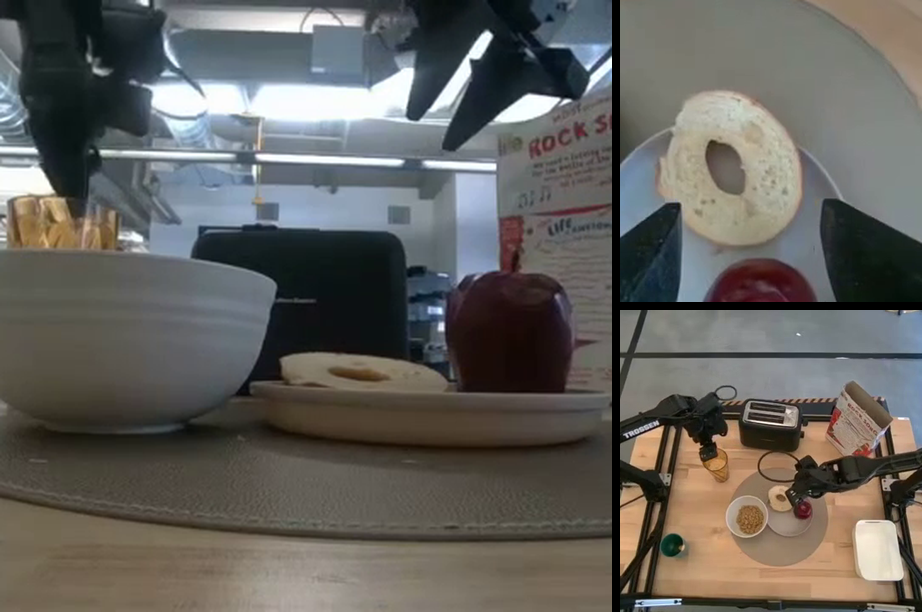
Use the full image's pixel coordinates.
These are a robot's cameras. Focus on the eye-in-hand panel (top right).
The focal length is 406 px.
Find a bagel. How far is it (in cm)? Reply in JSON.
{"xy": [730, 166], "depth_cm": 28.1}
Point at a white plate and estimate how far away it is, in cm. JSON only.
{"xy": [624, 215], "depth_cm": 30.1}
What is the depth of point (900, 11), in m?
0.290
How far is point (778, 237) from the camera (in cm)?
27.6
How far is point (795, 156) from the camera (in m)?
0.257
